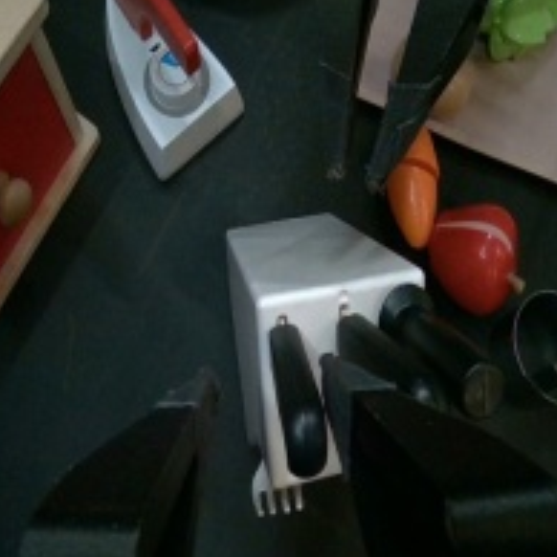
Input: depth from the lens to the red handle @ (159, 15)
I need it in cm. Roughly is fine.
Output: 26 cm.
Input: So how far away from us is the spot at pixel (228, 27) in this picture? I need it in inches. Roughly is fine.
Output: 13 in.
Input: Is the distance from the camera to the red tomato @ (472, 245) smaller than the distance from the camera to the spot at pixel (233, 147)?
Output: Yes.
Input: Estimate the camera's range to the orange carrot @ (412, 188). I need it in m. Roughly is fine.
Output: 0.29 m.
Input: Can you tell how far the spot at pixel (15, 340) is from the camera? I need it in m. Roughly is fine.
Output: 0.27 m.
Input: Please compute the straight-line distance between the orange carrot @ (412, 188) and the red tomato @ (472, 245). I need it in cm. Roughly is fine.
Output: 4 cm.
